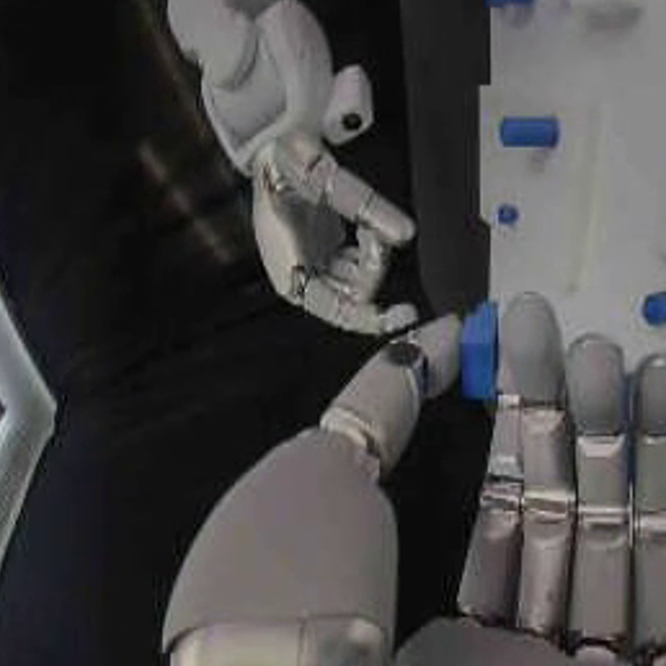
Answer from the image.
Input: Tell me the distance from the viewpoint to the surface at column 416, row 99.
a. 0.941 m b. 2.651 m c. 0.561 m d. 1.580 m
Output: c.
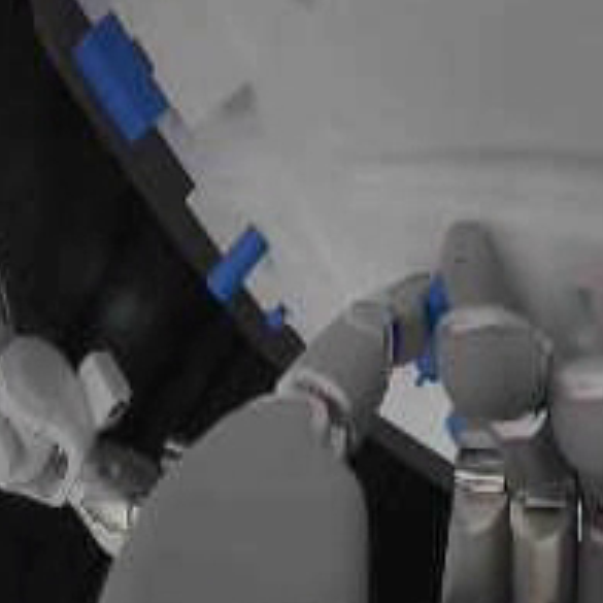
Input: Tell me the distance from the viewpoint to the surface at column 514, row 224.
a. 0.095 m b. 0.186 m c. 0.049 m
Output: a.
